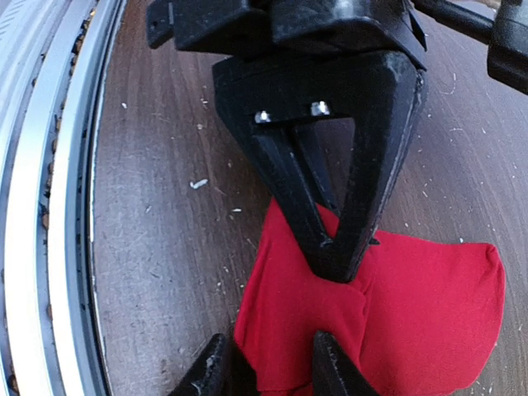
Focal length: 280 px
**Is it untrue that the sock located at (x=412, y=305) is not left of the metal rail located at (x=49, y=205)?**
No

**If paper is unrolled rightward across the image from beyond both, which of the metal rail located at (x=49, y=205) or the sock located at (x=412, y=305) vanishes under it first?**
The metal rail

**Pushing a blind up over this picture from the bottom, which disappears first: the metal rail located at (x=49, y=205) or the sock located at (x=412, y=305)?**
The sock

